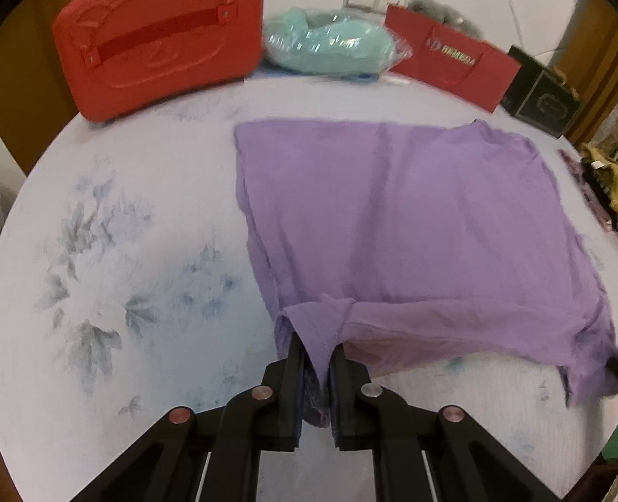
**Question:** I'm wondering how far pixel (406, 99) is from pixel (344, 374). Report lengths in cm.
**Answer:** approx. 44.0 centimeters

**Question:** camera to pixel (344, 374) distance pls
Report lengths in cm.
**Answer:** approx. 8.5 centimeters

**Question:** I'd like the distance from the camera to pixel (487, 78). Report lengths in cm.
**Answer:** approx. 35.7 centimeters

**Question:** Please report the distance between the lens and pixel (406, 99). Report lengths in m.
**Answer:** approx. 0.372 meters

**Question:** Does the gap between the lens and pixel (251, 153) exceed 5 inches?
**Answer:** yep

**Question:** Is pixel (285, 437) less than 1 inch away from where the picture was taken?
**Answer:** nope

